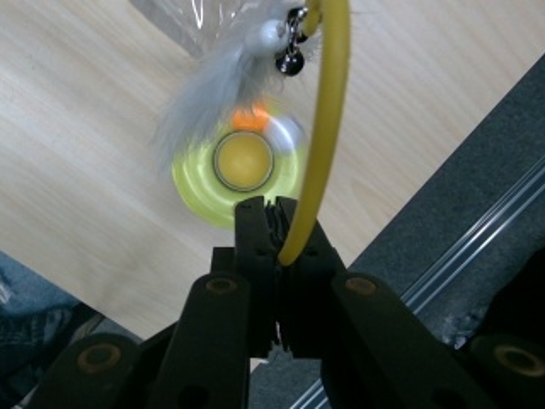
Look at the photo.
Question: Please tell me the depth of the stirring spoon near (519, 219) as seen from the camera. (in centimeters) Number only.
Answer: Not in the image.

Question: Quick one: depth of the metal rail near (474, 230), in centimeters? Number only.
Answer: 112.4

